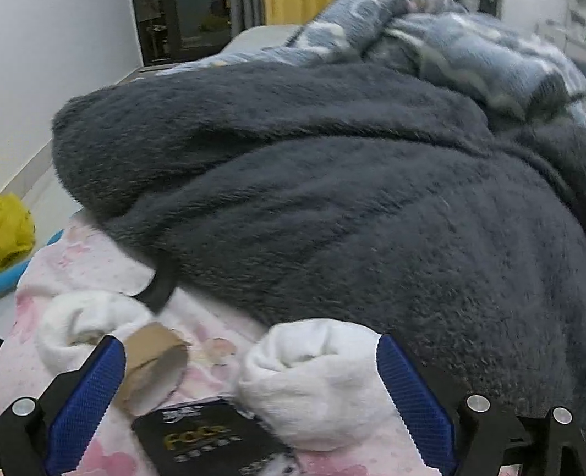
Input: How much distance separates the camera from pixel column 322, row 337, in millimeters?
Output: 151
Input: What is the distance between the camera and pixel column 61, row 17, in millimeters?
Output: 1061
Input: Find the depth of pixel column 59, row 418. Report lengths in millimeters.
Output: 59
